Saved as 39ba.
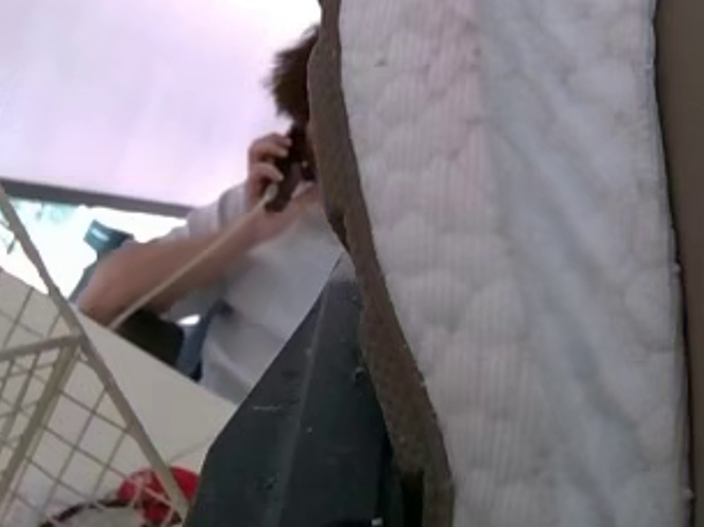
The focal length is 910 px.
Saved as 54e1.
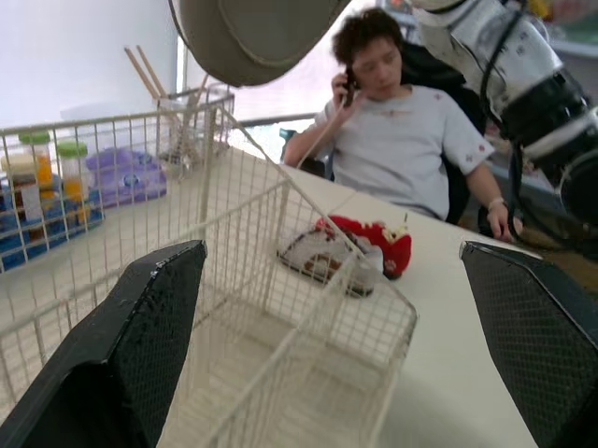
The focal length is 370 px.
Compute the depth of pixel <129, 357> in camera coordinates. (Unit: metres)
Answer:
approx. 0.060m
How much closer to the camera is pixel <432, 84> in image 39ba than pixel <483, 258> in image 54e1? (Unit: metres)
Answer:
0.028m
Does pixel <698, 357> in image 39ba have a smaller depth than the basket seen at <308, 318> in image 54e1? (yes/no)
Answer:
yes
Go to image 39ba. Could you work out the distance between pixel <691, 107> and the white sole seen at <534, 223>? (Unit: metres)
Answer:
approx. 0.014m
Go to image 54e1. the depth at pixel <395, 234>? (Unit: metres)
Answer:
approx. 0.562m
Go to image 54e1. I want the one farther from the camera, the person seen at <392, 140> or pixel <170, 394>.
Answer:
the person seen at <392, 140>
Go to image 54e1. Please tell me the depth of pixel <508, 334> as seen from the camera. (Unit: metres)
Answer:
approx. 0.079m
